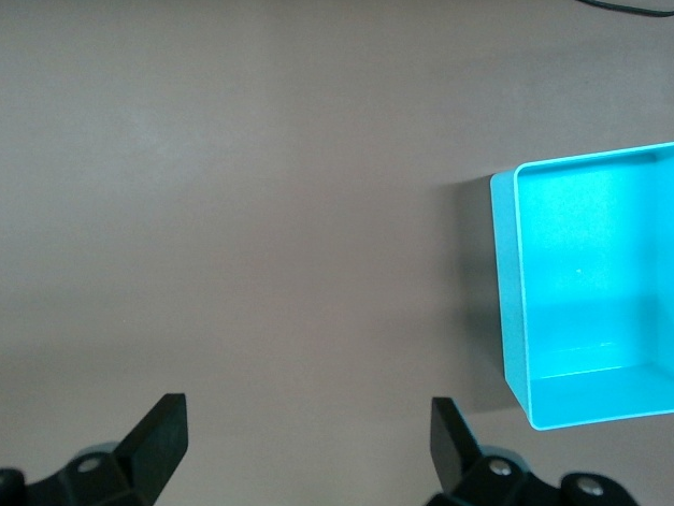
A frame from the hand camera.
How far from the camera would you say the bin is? 532mm
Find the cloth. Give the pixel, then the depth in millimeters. Not in view
